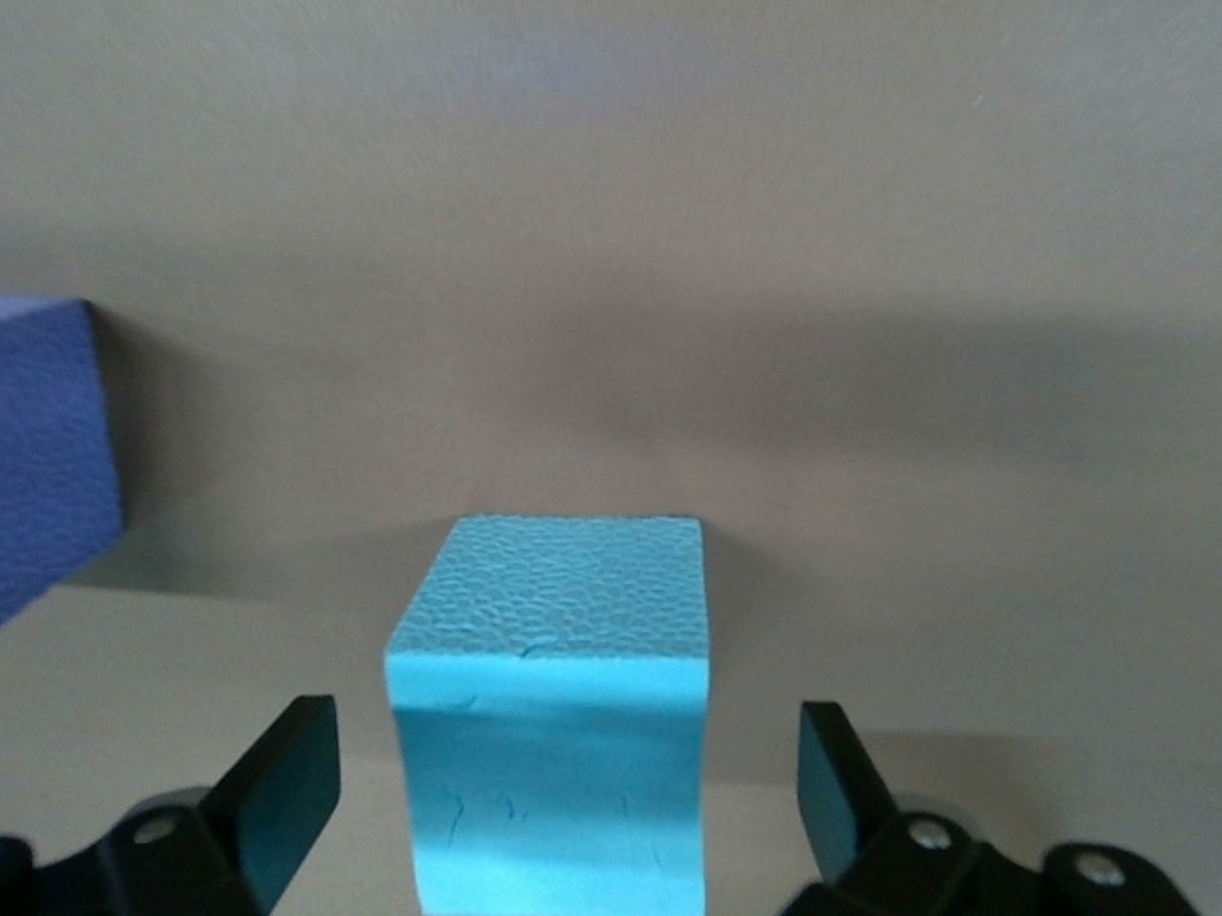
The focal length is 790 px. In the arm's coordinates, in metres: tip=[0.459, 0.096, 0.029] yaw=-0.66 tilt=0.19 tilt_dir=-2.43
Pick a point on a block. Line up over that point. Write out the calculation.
Block: at (550, 724)
Spot straight below the gripper: (575, 718)
Offset right in the image ≈ -0.002 m
Offset up in the image ≈ 0.015 m
Image right, in the arm's axes = (cos(yaw), sin(yaw)) = (cos(-0.66), sin(-0.66)) = (0.790, -0.613)
Image up, in the arm's axes = (-sin(yaw), cos(yaw)) = (0.613, 0.790)
Move = offset right × image right + offset up × image up = -0.002 × (0.790, -0.613) + 0.015 × (0.613, 0.790) = (0.008, 0.013) m
New position = tip + move = (0.459, 0.096) + (0.008, 0.013) = (0.467, 0.109) m
Distance to move = √(0.008² + 0.013²) = 0.015 m
Lined up before moving (within 0.02 m)? 0.015 < 0.02, so yes
